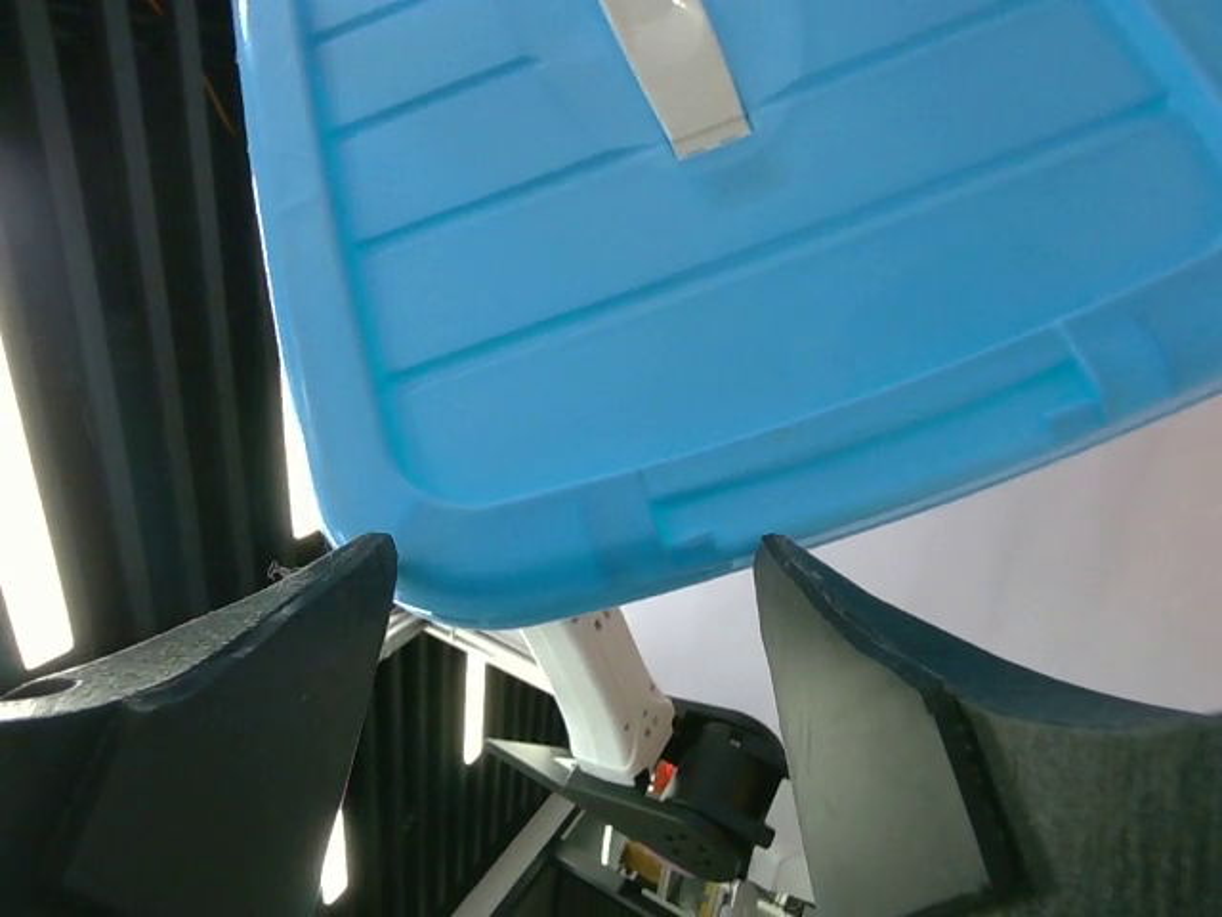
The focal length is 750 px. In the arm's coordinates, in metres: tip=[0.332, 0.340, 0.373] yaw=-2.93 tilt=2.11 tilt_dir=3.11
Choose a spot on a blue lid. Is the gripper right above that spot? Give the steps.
Blue lid: at (587, 358)
Spot straight below the gripper: (573, 551)
Offset right in the image ≈ 0.047 m
Offset up in the image ≈ -0.012 m, after correcting for the viewing angle (in raw pixels, the point is above the landing spot)
Image right, in the arm's axes = (cos(yaw), sin(yaw)) = (cos(-2.93), sin(-2.93)) = (-0.978, -0.210)
Image up, in the arm's axes = (-sin(yaw), cos(yaw)) = (0.210, -0.978)
Move = offset right · image right + offset up · image up = 0.047 · (-0.978, -0.210) + (-0.012) · (0.210, -0.978) = (-0.048, 0.002) m
New position = tip + move = (0.332, 0.340) + (-0.048, 0.002) = (0.284, 0.342) m
Length of the move = √((-0.048)² + 0.002²) = 0.048 m
Lined up (within 0.02 m)? 0.048 ≥ 0.02, so no
